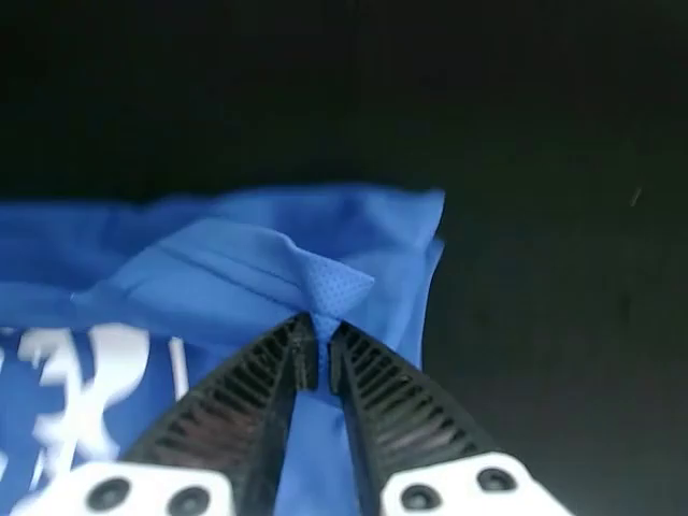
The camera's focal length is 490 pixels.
**Distance from camera to pixel (87, 70) minus distance to pixel (238, 489): what is it? Tell me briefly.**
By about 17.3 centimeters.

**Depth reading at pixel (559, 194)? Tell me briefly.**
Roughly 25.8 centimeters from the viewpoint.

**depth from camera for pixel (148, 190)
Tell me briefly.**
It's 24.1 centimeters away.

**does the camera sit more than 40 centimeters from pixel (561, 17)**
Nope.

**Depth comparison between pixel (73, 109) and pixel (254, 428): which is farther? Tell me briefly.**
Pixel (73, 109), I'd say.

